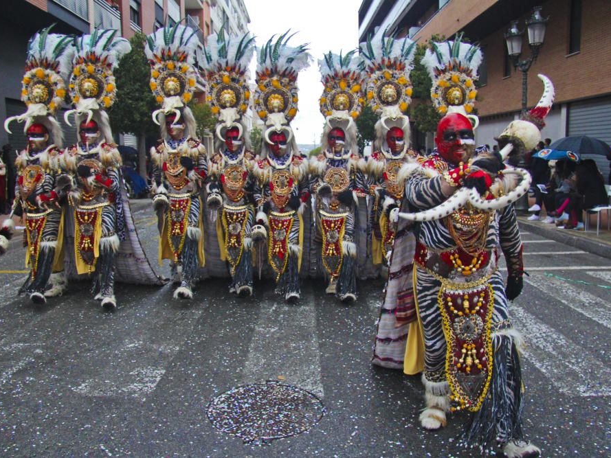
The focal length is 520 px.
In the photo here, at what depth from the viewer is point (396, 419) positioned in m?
3.29

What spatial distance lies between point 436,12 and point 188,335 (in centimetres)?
2897

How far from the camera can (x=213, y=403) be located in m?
3.50

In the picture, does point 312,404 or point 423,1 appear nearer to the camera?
point 312,404

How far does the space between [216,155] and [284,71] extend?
123 cm

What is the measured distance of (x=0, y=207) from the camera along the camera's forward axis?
1325 centimetres

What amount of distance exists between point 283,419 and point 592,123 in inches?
674

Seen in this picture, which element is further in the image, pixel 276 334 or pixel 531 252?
pixel 531 252

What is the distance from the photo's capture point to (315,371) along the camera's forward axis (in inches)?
157

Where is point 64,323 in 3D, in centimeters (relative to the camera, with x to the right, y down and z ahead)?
(-235, 92, 510)

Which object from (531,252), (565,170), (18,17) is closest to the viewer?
(531,252)

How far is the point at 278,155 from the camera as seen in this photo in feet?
19.3

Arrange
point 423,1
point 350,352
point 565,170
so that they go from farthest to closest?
1. point 423,1
2. point 565,170
3. point 350,352

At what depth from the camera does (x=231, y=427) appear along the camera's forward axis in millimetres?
3193

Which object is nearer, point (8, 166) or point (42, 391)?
point (42, 391)

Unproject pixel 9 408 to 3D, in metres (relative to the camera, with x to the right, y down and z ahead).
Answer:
(-1.94, 1.18, 3.41)

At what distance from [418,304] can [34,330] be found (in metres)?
3.70

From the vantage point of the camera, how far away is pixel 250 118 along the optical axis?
10.1 m

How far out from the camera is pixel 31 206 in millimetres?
5627

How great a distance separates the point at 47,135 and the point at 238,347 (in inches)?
132

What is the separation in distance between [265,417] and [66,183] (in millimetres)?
3629

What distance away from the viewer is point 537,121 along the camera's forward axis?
295 cm

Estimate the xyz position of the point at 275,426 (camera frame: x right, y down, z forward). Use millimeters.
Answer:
(-182, 1214, 3212)
